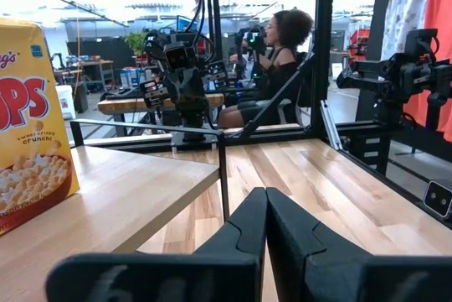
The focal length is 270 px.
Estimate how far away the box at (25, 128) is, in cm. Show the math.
Physical span ≈ 12.7 cm
Edge pixels: (25, 22), (25, 221)
Apparent span = 221 - 22 = 199 px
Depth = focal length * physical span / apparent span = 270 * 12.7 / 199 = 17.2 cm
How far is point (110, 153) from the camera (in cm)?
30.6
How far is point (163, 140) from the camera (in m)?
0.80
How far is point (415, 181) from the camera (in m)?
2.55
